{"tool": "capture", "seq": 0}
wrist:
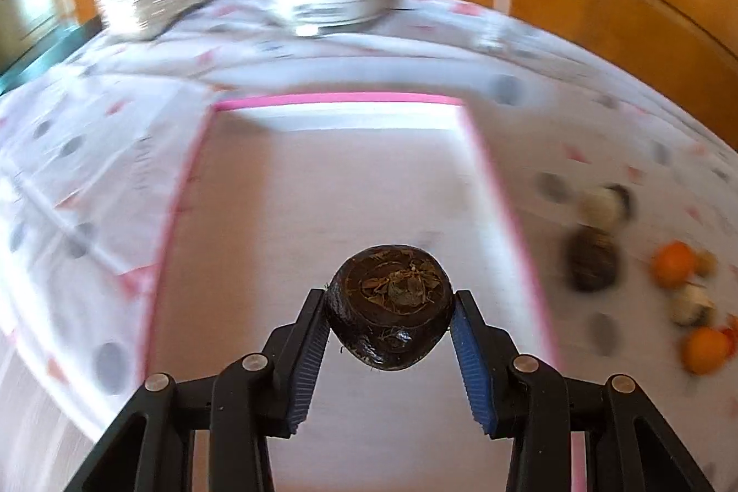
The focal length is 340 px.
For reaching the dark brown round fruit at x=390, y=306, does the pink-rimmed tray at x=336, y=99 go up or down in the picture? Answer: Down
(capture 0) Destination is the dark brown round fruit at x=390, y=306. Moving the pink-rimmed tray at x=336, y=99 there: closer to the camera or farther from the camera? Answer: Closer
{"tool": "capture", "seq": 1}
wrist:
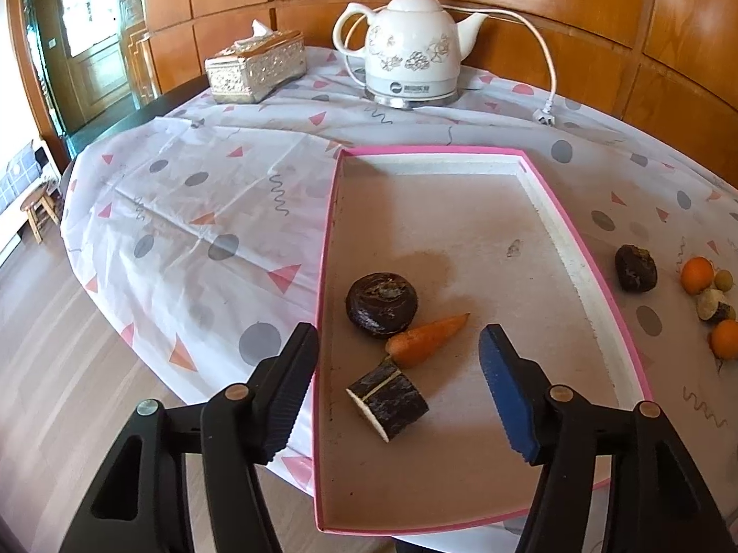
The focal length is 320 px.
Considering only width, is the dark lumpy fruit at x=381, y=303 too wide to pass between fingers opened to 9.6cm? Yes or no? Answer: No
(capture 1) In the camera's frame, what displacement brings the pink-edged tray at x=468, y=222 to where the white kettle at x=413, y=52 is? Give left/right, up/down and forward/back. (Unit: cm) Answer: Left 3.8cm, up 24.1cm, forward 11.5cm
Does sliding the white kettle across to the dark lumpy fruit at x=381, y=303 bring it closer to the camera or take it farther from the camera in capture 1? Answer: Closer
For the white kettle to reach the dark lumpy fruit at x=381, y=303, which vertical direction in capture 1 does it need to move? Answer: Down
